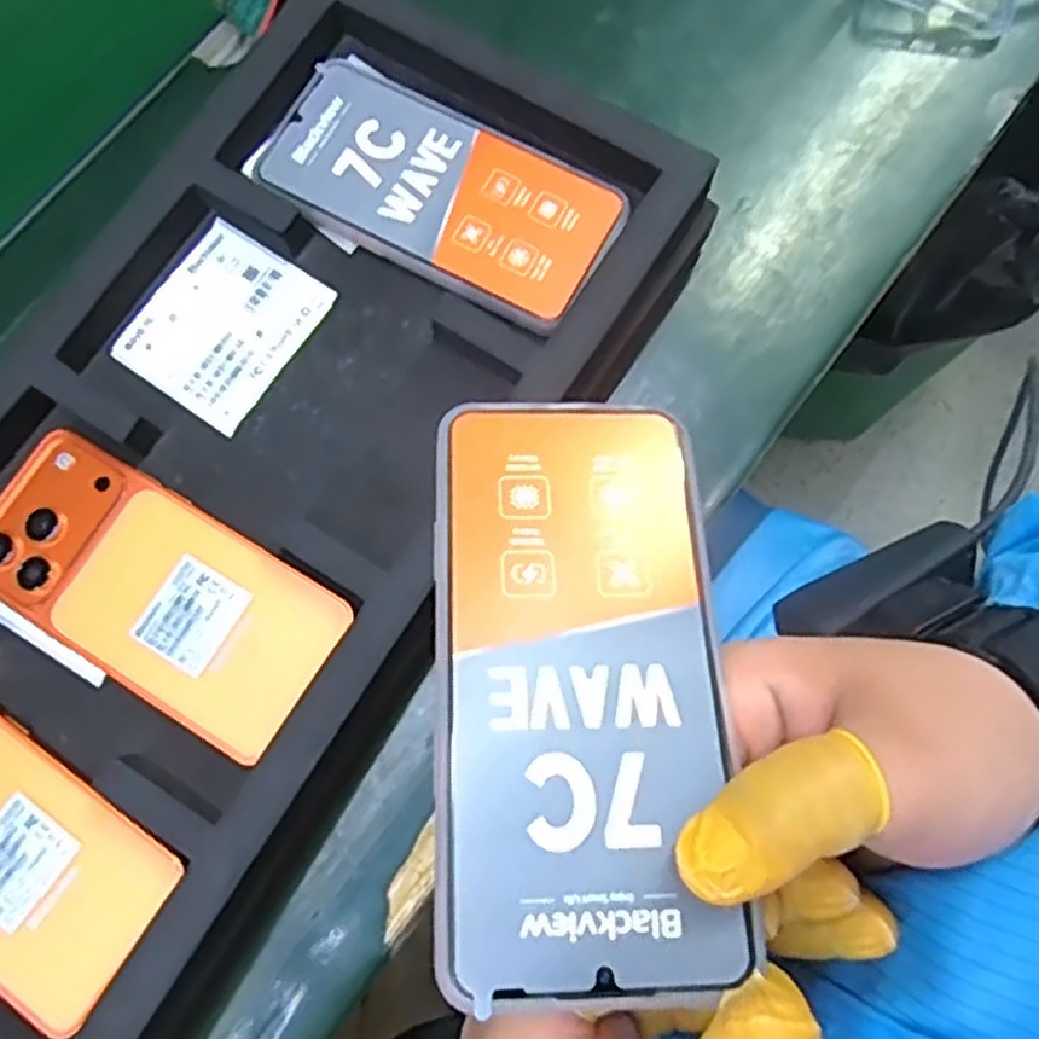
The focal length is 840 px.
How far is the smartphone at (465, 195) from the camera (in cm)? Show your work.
Opposite edges: (285, 117), (592, 268)
Actual span across the view ≈ 15.8 cm
Span in the image = √((592 − 285)² + (268 − 117)²) = 342 px
Depth = focal length × actual span ÷ span in the image = 840 × 15.8 ÷ 342 = 38.8 cm
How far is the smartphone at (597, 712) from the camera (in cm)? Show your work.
Opposite edges: (601, 406), (597, 1014)
Actual span across the view ≈ 16.6 cm
Span in the image = √((601 − 597)² + (1014 − 406)²) = 608 px
Depth = focal length × actual span ÷ span in the image = 840 × 16.6 ÷ 608 = 22.9 cm
